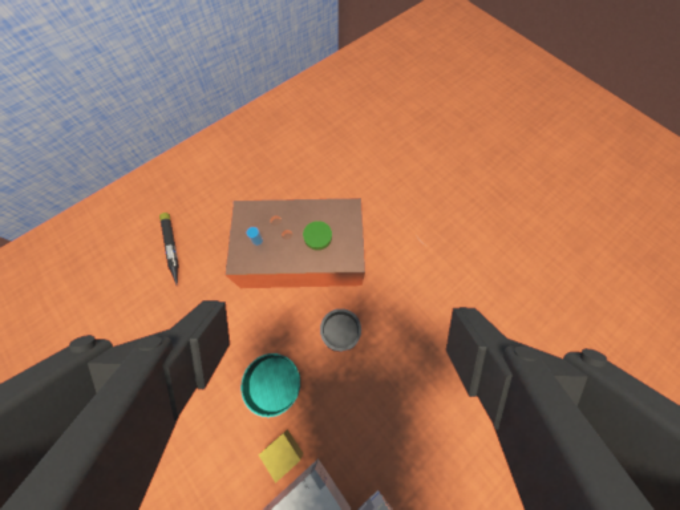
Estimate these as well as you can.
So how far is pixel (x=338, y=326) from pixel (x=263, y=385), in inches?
approx. 3.4 inches
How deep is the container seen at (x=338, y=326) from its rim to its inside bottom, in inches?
approx. 0.7 inches
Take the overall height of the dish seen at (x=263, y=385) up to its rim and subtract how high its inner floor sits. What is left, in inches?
approx. 0.7 inches
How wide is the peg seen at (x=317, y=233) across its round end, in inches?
approx. 1.1 inches
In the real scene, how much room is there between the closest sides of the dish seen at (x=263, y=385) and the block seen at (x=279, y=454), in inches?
approx. 0.6 inches
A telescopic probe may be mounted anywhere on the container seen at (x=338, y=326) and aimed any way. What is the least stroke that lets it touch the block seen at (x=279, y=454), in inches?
approx. 3.1 inches
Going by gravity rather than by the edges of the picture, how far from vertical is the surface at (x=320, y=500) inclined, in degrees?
approx. 90 deg
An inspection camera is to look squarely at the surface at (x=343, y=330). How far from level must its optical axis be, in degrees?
approx. 90 deg
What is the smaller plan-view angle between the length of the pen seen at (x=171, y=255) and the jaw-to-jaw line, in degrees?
approx. 69 deg
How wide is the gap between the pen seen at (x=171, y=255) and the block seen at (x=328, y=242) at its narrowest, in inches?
approx. 2.5 inches
